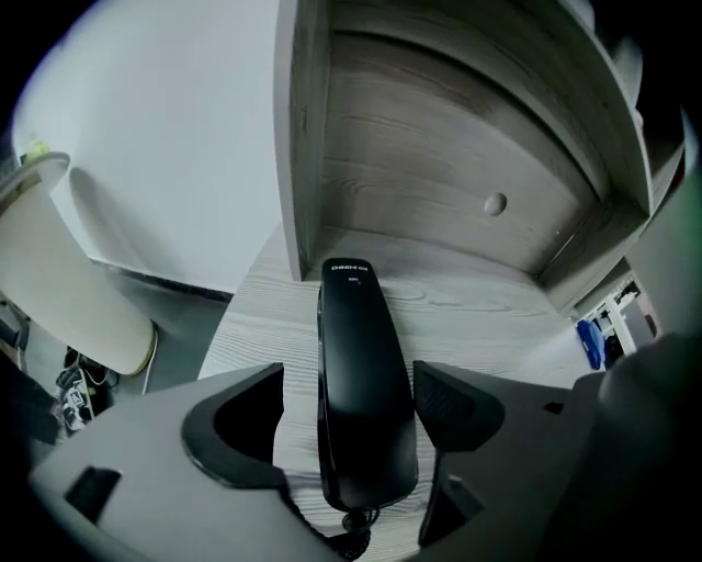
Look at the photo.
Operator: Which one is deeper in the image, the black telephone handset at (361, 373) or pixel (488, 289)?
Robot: pixel (488, 289)
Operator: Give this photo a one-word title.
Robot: Gripper
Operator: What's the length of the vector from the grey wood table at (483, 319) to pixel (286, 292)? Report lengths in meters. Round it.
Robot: 0.27 m
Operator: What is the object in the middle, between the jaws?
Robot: A black telephone handset
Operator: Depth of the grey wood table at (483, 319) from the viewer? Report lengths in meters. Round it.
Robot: 0.20 m
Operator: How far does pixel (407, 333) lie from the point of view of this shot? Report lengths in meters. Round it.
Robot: 0.17 m
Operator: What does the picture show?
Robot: A gripper's jaws are on either side of a black telephone handset on a pale wood-grain surface, with a wooden shelf or cubby behind it and a white wall to the left.
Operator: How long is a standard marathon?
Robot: About 42.2 kilometres
